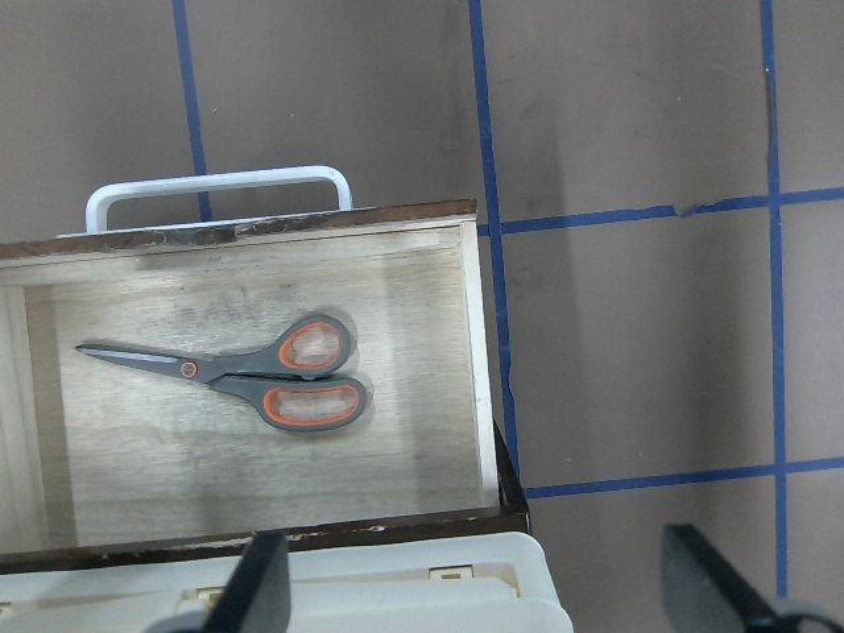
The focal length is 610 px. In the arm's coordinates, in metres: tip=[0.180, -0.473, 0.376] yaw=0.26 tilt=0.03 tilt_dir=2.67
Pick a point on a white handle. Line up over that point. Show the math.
White handle: at (107, 194)
Where the gripper would land: (452, 374)
Offset right in the image ≈ -0.220 m
Offset up in the image ≈ 0.124 m
Image right, in the arm's axes = (cos(yaw), sin(yaw)) = (cos(0.26), sin(0.26)) = (0.966, 0.257)
Image up, in the arm's axes = (-sin(yaw), cos(yaw)) = (-0.257, 0.966)
Move = offset right * image right + offset up * image up = -0.220 * (0.966, 0.257) + 0.124 * (-0.257, 0.966) = (-0.244, 0.063) m
Goal = tip + move = (0.180, -0.473) + (-0.244, 0.063) = (-0.064, -0.410) m
Length of the move = sqrt((-0.244)^2 + 0.063^2) = 0.252 m
Already lined up (within 0.02 m)? 0.252 >= 0.02, so no
